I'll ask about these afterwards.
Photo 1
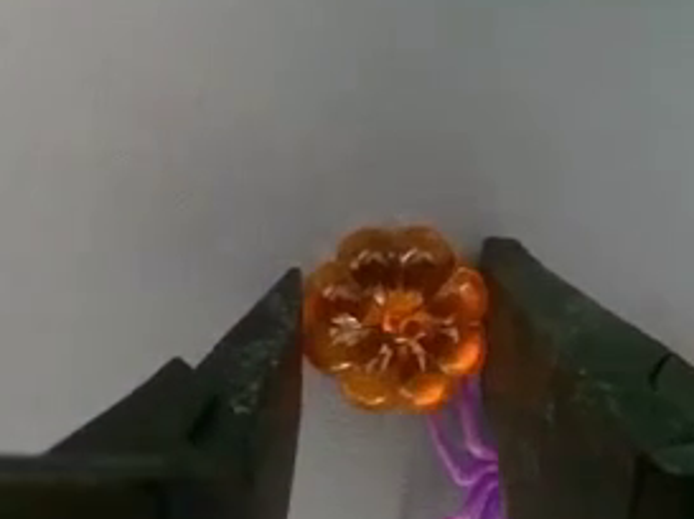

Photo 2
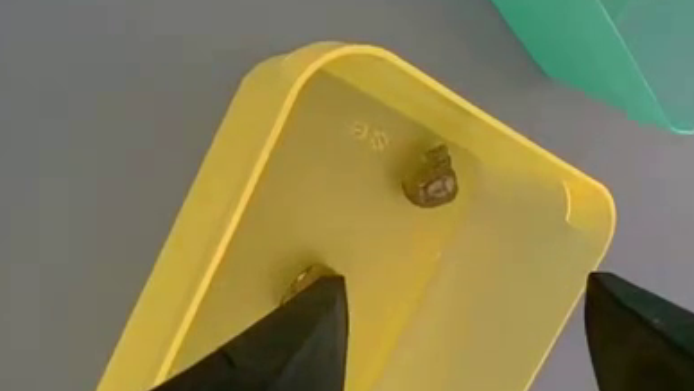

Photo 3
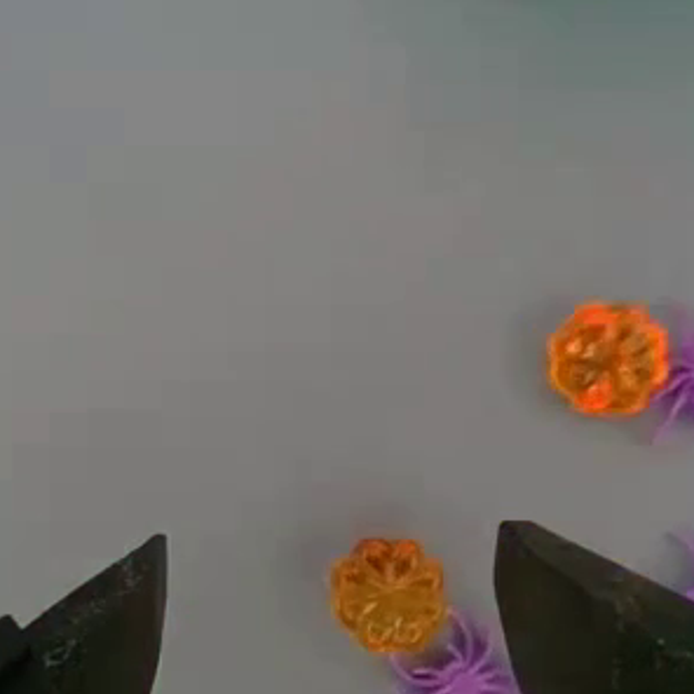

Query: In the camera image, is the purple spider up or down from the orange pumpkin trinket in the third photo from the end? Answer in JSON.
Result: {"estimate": "down"}
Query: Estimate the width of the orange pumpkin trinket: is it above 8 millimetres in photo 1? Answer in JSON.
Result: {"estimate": true}
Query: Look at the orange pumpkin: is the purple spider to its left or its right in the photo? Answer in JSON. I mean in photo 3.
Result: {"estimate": "left"}
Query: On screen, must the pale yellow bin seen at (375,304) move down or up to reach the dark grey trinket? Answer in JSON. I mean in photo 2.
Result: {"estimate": "up"}
